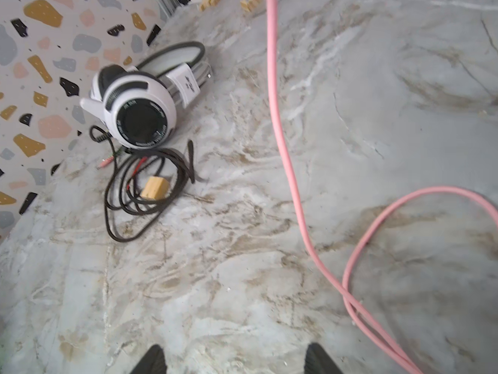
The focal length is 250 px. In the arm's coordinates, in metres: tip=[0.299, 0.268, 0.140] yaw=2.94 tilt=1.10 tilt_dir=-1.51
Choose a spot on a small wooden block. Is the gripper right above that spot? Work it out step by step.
Small wooden block: pixel (156, 186)
Where the gripper would land: (306, 371)
Gap right in the picture ≈ -0.160 m
Gap up in the picture ≈ 0.202 m
Picture right, in the arm's axes = (cos(yaw), sin(yaw)) = (cos(2.94), sin(2.94)) = (-0.980, 0.200)
Picture up, in the arm's axes = (-sin(yaw), cos(yaw)) = (-0.200, -0.980)
Move = gap right × picture right + gap up × picture up = -0.160 × (-0.980, 0.200) + 0.202 × (-0.200, -0.980) = (0.116, -0.230) m
New position = tip + move = (0.299, 0.268) + (0.116, -0.230) = (0.415, 0.038) m
Length of the move = √(0.116² + (-0.230)²) = 0.258 m
Lined up (within 0.02 m)? 0.258 ≥ 0.02, so no
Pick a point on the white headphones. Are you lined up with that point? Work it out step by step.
White headphones: pixel (134, 98)
Where the gripper would land: (306, 371)
Gap right in the picture ≈ -0.152 m
Gap up in the picture ≈ 0.282 m
Picture right, in the arm's axes = (cos(yaw), sin(yaw)) = (cos(2.94), sin(2.94)) = (-0.980, 0.200)
Picture up, in the arm's axes = (-sin(yaw), cos(yaw)) = (-0.200, -0.980)
Move = gap right × picture right + gap up × picture up = -0.152 × (-0.980, 0.200) + 0.282 × (-0.200, -0.980) = (0.093, -0.307) m
New position = tip + move = (0.299, 0.268) + (0.093, -0.307) = (0.392, -0.039) m
Length of the move = √(0.093² + (-0.307)²) = 0.321 m
Lined up (within 0.02 m)? 0.321 ≥ 0.02, so no
